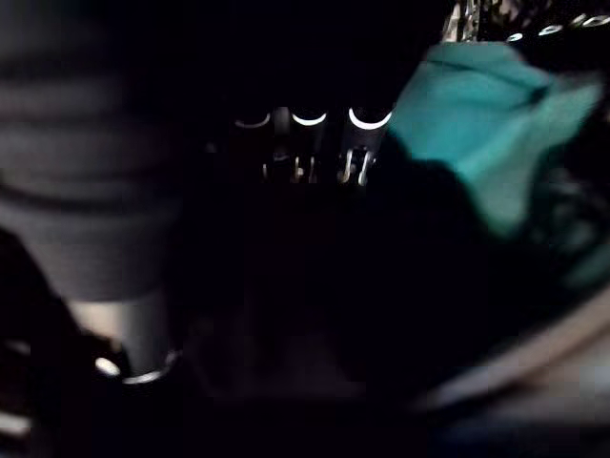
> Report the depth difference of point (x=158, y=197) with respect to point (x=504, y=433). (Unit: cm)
-3.6 cm.
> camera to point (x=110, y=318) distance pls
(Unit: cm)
8.3 cm.
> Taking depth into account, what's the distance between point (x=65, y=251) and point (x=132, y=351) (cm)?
4.4 cm.
